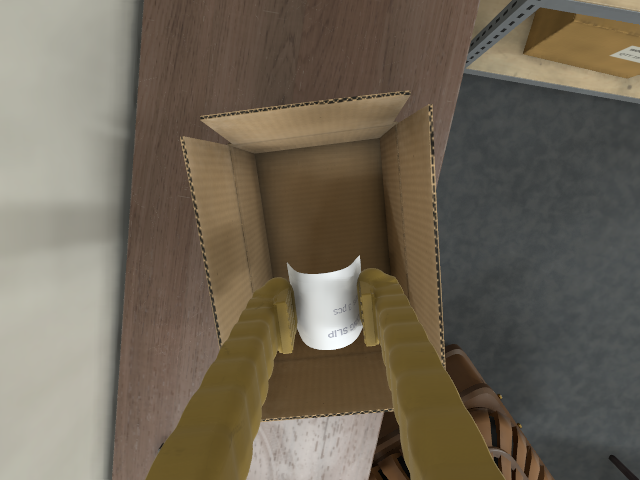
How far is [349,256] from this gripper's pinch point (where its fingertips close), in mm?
281

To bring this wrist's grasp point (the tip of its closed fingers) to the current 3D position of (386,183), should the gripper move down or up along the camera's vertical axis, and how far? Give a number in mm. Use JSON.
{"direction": "up", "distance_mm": 121}

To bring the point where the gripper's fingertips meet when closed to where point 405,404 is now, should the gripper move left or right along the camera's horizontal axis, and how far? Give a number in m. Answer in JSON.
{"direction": "right", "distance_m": 0.021}

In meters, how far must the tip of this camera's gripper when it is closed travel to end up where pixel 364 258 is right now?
0.284

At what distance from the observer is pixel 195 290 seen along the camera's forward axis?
52.9 centimetres

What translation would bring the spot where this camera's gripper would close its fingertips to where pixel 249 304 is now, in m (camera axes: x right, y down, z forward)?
(-0.047, -0.005, -0.027)

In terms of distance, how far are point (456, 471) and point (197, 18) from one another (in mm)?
559

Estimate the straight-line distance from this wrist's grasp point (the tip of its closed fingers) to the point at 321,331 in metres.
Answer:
0.024

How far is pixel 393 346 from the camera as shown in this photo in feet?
0.441

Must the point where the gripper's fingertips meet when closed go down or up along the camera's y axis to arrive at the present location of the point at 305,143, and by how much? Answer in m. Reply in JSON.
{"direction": "up", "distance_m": 0.168}

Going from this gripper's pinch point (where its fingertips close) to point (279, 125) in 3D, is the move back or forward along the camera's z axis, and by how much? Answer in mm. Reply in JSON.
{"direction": "forward", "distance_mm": 83}

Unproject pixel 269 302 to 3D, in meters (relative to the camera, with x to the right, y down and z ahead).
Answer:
(-0.031, 0.038, 0.203)

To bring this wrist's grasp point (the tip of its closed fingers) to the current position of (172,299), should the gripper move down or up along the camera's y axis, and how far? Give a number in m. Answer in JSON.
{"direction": "down", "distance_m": 0.051}

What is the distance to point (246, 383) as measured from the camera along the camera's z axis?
0.122 m

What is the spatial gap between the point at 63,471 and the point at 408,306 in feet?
1.981

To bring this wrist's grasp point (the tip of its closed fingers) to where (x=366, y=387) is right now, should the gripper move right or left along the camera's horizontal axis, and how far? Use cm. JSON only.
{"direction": "right", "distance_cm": 4.4}

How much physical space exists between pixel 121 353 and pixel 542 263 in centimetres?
144.5

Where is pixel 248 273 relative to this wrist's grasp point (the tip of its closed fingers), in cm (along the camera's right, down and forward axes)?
(-8.7, -0.5, 15.5)

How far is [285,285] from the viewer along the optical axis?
0.725 ft

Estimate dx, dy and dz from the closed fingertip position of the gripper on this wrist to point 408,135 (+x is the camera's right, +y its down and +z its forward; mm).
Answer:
(80, -143, 89)
